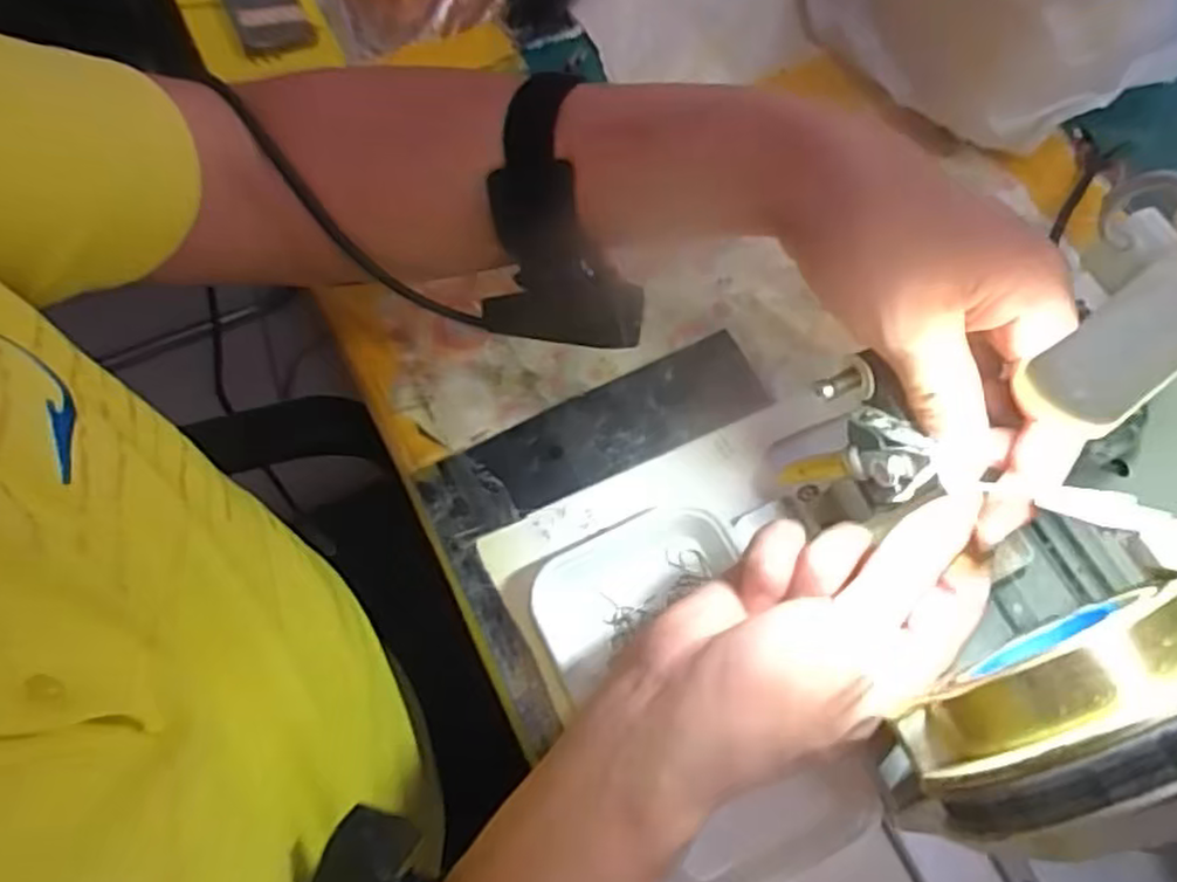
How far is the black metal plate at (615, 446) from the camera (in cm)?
45.6
